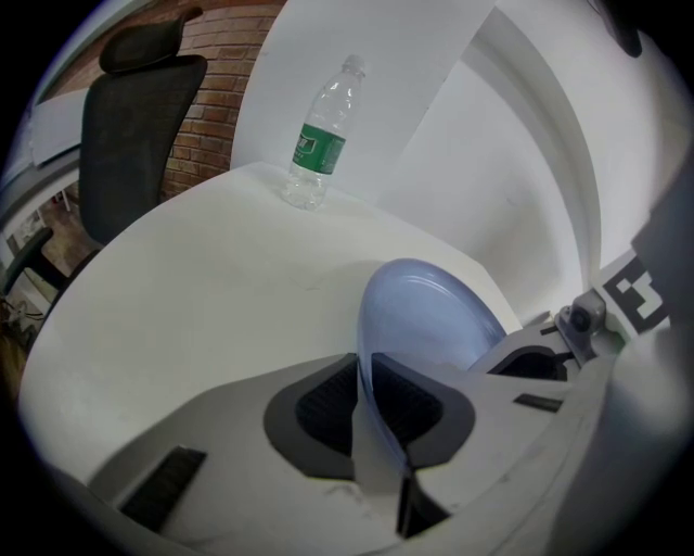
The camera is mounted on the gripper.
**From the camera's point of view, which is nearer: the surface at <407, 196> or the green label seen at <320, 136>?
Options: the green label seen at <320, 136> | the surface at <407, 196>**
the green label seen at <320, 136>

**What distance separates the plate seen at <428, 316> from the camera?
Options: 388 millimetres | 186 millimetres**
186 millimetres

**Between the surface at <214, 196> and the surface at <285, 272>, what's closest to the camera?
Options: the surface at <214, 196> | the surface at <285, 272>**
the surface at <285, 272>

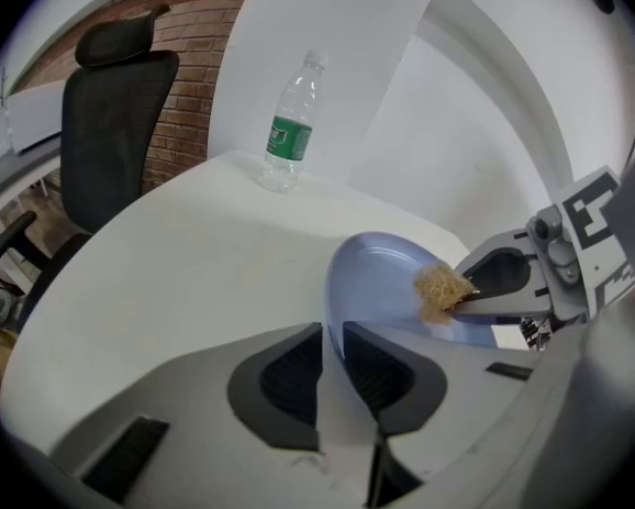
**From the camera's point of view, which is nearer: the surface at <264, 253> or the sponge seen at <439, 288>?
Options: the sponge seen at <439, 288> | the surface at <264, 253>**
the sponge seen at <439, 288>

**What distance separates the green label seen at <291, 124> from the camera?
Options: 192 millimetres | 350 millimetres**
192 millimetres

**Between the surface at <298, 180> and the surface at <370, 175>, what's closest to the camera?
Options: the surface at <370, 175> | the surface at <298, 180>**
the surface at <298, 180>

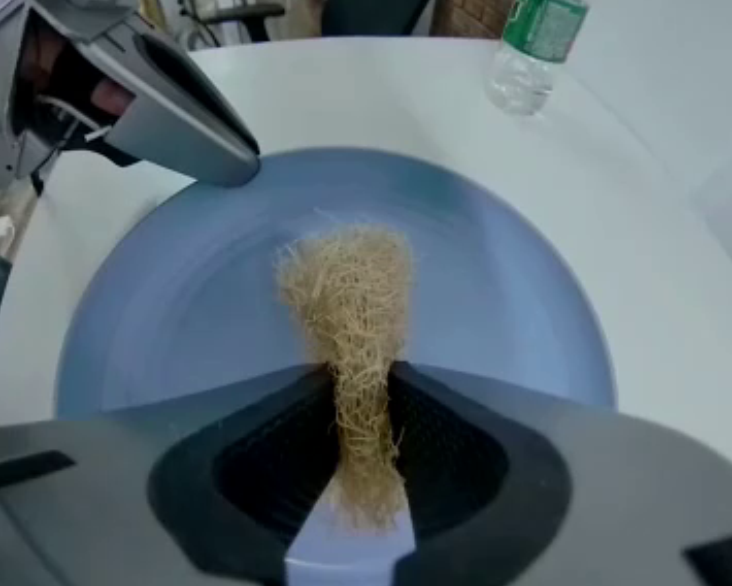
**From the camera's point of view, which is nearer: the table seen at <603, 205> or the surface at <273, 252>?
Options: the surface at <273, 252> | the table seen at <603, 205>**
the surface at <273, 252>

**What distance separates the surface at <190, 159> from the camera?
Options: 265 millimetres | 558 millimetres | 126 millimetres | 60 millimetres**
126 millimetres

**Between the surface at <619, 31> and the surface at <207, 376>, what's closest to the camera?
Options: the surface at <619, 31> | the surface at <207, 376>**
the surface at <207, 376>

